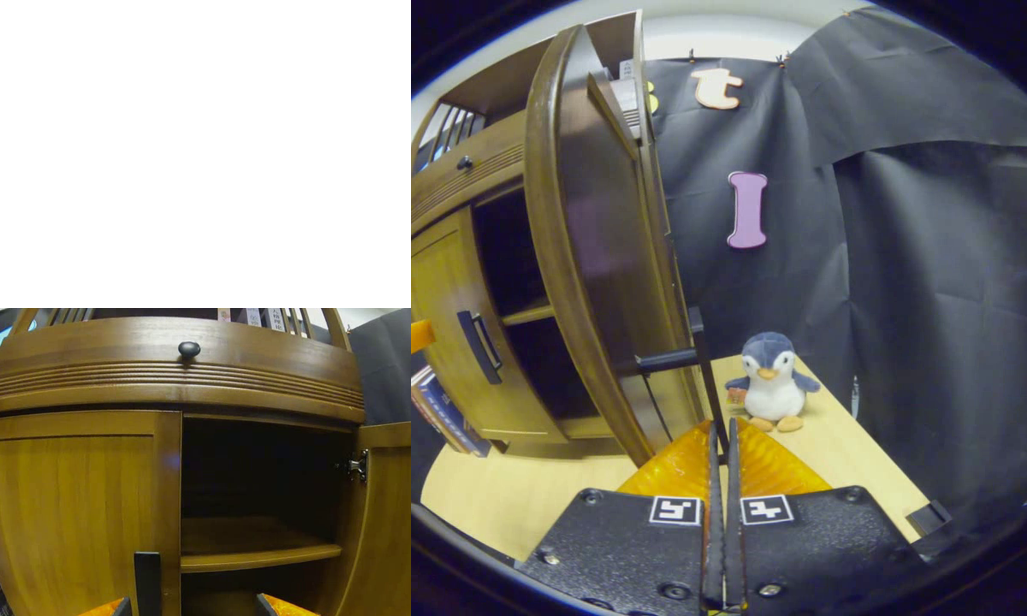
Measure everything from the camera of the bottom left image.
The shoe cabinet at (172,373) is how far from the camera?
Approximately 28 centimetres
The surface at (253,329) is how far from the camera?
Approximately 30 centimetres
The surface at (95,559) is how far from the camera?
Approximately 26 centimetres
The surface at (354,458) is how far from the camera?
Approximately 33 centimetres
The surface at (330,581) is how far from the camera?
Approximately 35 centimetres
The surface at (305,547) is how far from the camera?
Approximately 35 centimetres
